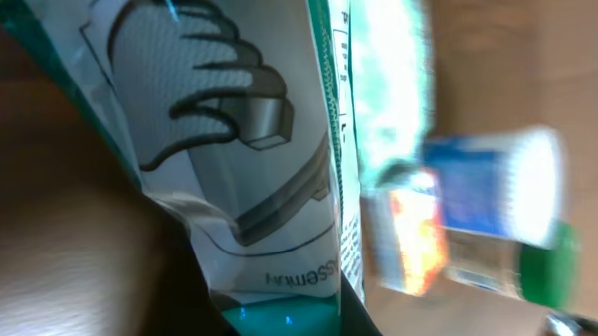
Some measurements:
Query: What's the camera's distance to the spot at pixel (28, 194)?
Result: That's 0.107 m.
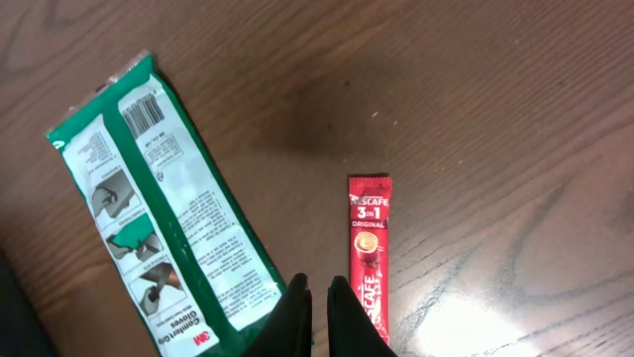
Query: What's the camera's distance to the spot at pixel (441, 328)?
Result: That's 0.248 m.
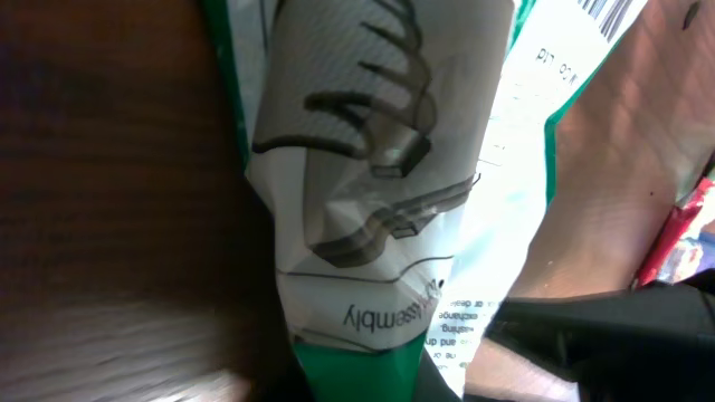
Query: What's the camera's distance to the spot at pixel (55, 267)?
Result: That's 0.054 m.
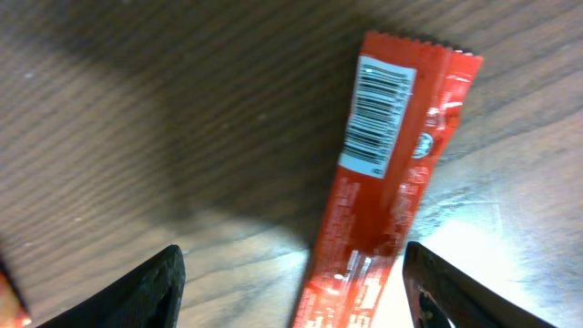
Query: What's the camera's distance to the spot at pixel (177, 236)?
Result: That's 0.119 m.
